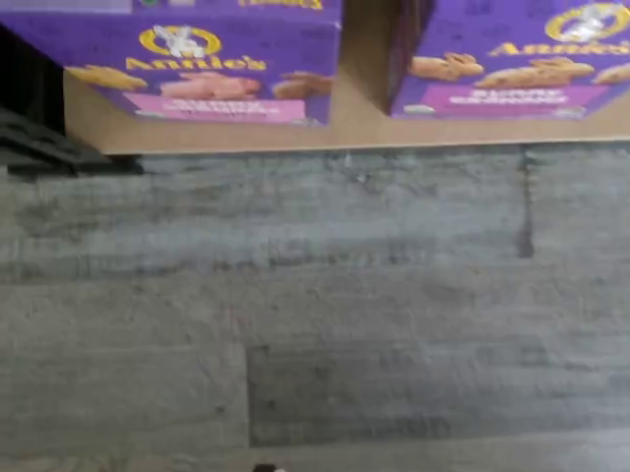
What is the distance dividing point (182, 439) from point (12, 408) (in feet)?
0.469

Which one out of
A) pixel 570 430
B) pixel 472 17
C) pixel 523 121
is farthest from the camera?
pixel 570 430

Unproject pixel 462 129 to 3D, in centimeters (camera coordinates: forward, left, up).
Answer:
(42.9, -10.0, 8.5)

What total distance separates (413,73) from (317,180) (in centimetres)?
18.4

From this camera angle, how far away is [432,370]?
0.490m

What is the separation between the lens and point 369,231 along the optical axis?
0.496 m

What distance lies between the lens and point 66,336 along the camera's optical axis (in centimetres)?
49.4

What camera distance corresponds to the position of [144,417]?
0.491 metres

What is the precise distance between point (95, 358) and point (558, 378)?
0.380 metres

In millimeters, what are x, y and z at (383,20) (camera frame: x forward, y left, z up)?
(430, -43, 163)

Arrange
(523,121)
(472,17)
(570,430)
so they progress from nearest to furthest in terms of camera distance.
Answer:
(472,17), (523,121), (570,430)

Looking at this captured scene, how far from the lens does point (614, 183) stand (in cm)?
49.6

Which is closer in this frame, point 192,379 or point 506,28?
point 506,28

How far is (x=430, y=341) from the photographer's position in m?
0.491

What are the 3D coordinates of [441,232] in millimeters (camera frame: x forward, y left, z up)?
(495, -99, 12)

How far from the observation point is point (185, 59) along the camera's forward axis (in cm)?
28.0

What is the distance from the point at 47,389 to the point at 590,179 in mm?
481

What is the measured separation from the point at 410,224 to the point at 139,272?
0.756 feet

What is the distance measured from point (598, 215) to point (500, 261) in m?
0.089

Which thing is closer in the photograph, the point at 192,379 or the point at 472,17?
the point at 472,17

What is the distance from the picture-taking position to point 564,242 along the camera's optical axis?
19.43 inches

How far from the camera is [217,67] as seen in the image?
0.292 m

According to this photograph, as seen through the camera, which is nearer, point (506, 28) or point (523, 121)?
point (506, 28)
